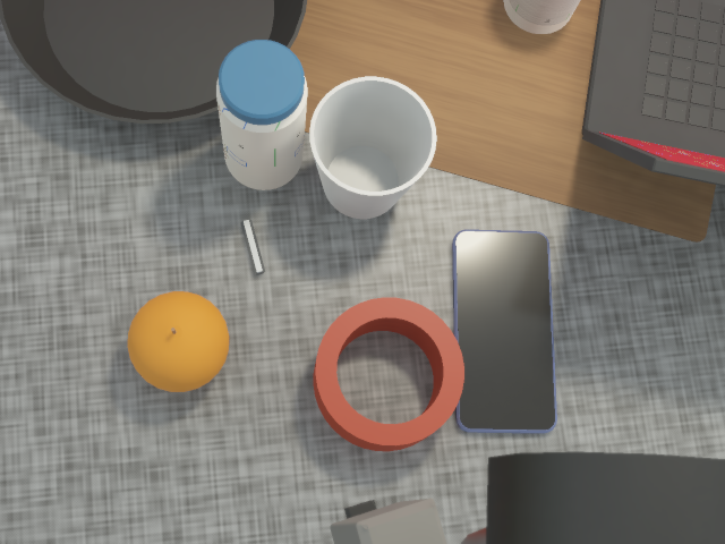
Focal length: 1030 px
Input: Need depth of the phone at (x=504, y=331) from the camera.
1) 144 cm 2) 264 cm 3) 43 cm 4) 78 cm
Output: 4)
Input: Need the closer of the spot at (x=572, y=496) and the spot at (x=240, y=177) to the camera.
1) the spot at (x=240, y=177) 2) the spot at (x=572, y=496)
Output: 2)
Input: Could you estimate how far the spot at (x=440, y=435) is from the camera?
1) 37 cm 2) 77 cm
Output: 2)
